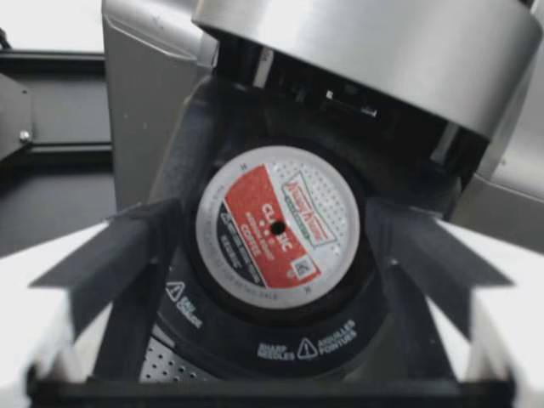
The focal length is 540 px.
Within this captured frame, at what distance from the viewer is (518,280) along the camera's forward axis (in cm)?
7.3

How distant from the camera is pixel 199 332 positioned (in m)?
0.169

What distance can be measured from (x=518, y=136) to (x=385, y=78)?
10.8cm

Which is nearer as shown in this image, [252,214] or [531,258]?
[531,258]

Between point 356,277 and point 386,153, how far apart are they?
0.040 metres

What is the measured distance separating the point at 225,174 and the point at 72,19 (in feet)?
2.132

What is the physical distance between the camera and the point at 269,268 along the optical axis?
0.531 feet

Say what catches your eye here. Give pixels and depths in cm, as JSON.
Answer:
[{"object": "capsule container", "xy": [281, 340], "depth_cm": 16.7}]

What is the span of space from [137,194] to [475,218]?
0.573 feet

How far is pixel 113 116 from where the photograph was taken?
268 mm

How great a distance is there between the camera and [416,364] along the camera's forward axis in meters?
0.103

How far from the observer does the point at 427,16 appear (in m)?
0.125

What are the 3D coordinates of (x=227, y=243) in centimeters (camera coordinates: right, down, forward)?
(-1.3, 1.0, 16.3)

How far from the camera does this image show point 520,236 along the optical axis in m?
0.229

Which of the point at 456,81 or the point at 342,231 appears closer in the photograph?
the point at 456,81

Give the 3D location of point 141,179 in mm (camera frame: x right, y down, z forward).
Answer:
(-68, -17, 289)

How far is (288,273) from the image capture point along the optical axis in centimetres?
16.1

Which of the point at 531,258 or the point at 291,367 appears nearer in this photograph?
the point at 531,258
